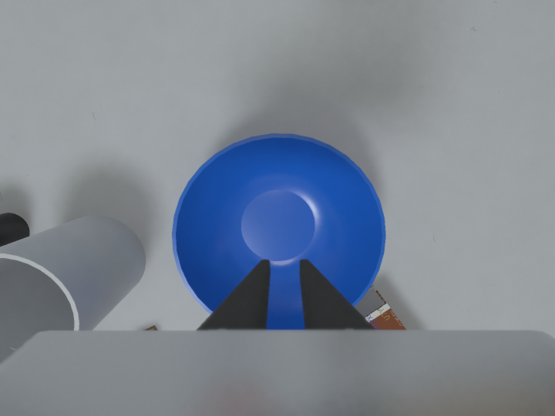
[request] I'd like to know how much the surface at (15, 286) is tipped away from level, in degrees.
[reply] 90
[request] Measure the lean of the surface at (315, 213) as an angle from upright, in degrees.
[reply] 81
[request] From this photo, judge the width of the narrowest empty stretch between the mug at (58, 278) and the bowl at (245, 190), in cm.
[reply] 5.0
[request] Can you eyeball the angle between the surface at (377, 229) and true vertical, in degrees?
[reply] 22
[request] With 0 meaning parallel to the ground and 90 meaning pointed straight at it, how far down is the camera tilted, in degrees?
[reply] 78
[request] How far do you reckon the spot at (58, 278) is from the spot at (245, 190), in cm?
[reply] 15.1
